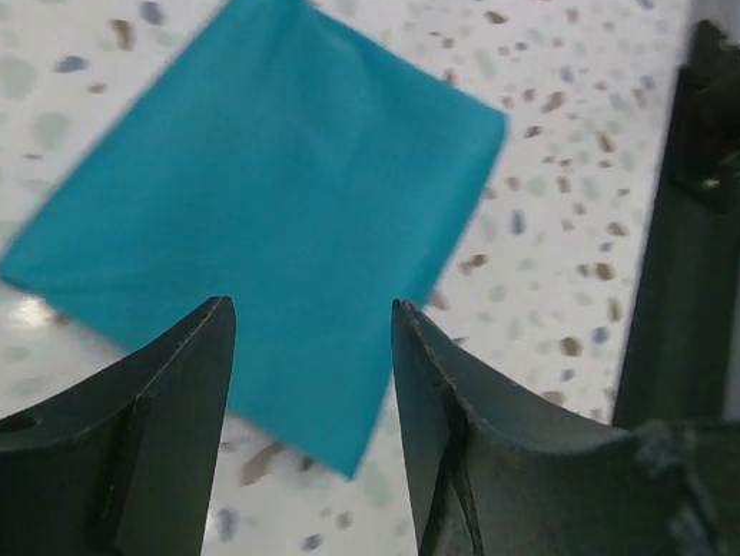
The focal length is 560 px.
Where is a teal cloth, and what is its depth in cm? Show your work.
Position in the image: (295, 175)
Edges: (127, 114), (429, 289)
Span in the image = sqrt((429 - 127)**2 + (289 - 114)**2) = 349 px
True span ~ 19.9 cm
Depth = focal length * true span / span in the image = 560 * 19.9 / 349 = 31.9 cm
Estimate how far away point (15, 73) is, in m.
0.285
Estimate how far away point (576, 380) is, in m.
0.399
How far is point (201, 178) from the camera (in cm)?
31.0
